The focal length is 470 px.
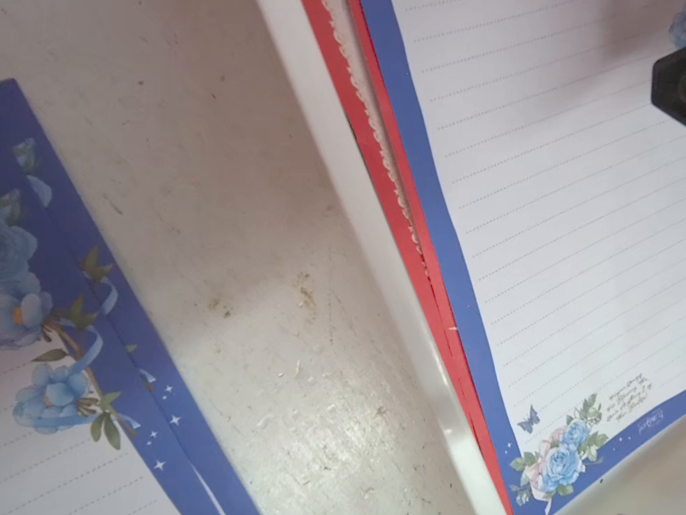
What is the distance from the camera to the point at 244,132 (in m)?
0.17

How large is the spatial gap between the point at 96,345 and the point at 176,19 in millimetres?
97

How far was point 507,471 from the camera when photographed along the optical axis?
0.20m

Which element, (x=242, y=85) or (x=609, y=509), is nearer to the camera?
(x=242, y=85)

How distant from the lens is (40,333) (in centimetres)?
16.3

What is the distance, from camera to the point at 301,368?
0.18 m

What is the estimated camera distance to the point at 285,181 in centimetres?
17.2

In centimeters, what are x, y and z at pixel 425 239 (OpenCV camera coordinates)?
(3.4, -0.7, 18.1)

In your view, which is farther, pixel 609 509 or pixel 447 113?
pixel 609 509

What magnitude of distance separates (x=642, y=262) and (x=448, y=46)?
13.1cm

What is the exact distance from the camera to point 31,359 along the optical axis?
0.16 metres

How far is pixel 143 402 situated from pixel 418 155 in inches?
4.82

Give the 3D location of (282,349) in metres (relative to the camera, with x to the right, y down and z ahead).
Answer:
(-0.020, 0.031, 0.177)

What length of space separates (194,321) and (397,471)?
9.6 centimetres

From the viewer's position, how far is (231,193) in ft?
0.56

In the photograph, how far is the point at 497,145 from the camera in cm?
18.1

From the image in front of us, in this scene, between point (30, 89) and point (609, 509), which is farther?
point (609, 509)

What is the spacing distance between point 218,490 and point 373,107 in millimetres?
139

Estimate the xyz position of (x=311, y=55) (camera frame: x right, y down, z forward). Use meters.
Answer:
(-0.005, -0.038, 0.101)

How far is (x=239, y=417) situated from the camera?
6.97 inches

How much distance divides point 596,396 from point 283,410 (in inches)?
5.68
